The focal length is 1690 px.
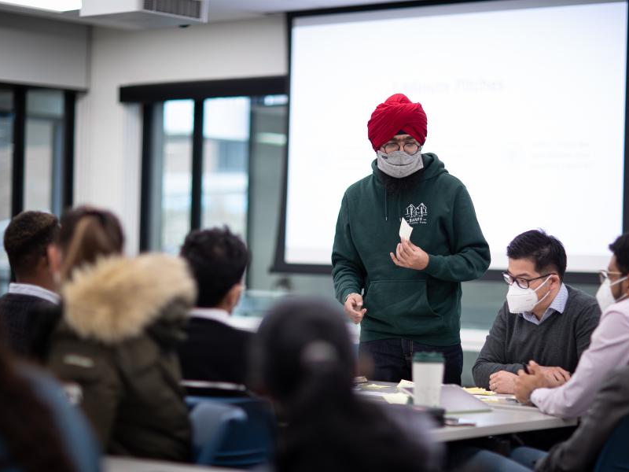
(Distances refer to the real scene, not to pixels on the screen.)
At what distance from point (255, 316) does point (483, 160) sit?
3.28 meters

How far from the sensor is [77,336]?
381cm

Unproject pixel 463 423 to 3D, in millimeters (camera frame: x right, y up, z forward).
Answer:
(421, -530, 4787)

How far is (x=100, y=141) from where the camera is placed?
14073mm

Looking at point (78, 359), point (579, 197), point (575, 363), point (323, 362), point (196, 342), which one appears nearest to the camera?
point (323, 362)

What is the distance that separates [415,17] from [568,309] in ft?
17.5

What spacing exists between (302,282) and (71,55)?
105 inches

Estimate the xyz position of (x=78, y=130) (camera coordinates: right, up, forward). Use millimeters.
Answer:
(-1990, 891, 14256)

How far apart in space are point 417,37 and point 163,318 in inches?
300

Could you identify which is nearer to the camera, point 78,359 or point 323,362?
point 323,362

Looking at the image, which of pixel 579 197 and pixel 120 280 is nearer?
pixel 120 280

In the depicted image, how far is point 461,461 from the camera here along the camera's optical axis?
5200 millimetres

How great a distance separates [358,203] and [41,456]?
418cm

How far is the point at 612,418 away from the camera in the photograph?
442 cm

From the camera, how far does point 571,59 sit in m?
10.3

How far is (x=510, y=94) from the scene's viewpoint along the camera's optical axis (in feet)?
35.4

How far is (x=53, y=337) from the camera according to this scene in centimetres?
389

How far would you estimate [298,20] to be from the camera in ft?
39.5

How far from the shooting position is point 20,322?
5.41m

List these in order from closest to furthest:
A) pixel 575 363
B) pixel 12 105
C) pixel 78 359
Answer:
pixel 78 359
pixel 575 363
pixel 12 105

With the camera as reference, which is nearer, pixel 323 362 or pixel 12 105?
pixel 323 362

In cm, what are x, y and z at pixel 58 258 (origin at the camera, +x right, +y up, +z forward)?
(-65, -6, 431)

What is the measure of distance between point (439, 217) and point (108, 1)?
3.74 m
